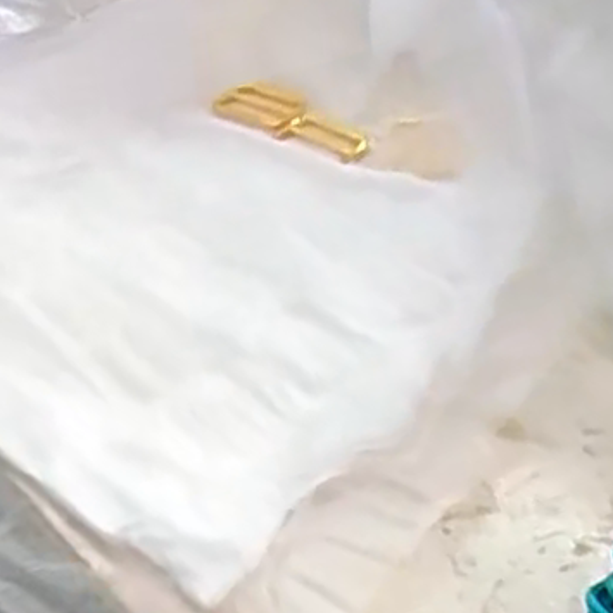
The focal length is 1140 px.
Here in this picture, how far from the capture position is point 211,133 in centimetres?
57.1

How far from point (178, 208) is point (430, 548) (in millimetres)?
217

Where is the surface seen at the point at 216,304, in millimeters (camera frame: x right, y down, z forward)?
(-37, -1, 475)

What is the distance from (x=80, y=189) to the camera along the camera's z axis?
0.539 metres

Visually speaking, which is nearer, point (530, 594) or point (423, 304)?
point (530, 594)

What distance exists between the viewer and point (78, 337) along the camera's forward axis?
1.539ft

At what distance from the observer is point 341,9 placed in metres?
0.590

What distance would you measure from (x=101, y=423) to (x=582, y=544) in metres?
0.176

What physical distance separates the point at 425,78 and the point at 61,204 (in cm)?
19.2

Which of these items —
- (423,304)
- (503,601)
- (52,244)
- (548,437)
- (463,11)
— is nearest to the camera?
(503,601)

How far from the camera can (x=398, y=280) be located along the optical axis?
47.0 cm

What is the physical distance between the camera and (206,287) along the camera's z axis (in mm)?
484

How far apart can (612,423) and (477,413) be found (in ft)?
0.172

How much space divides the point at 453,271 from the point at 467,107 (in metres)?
0.122

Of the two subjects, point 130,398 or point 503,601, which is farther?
point 130,398

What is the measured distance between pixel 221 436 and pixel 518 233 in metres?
0.145

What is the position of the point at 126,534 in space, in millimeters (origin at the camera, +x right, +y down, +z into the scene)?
(-59, 74, 375)

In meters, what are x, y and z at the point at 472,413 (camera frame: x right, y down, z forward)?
(0.058, 0.037, 0.410)

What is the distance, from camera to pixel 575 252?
442 millimetres

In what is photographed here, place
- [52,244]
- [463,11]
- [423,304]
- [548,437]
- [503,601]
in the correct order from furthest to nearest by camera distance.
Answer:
1. [463,11]
2. [52,244]
3. [423,304]
4. [548,437]
5. [503,601]

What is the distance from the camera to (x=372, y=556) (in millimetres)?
375

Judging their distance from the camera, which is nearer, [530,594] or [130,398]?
[530,594]

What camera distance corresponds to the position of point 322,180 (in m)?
0.536
